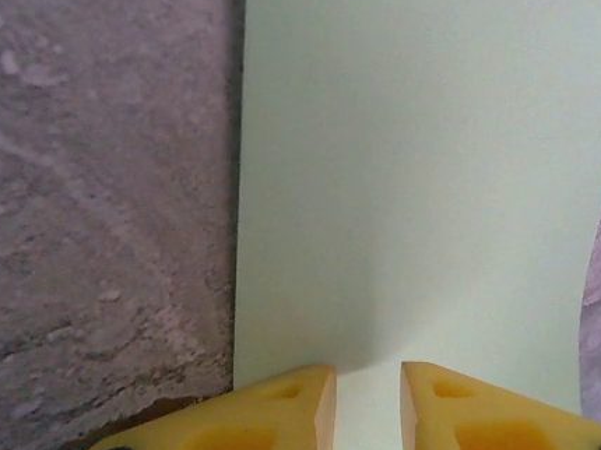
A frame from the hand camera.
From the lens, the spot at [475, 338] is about 12 cm away.
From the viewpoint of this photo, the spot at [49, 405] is 7 cm away.
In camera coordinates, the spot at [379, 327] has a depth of 9 cm.
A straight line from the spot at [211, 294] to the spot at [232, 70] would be 3 cm long.
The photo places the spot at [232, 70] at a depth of 6 cm.
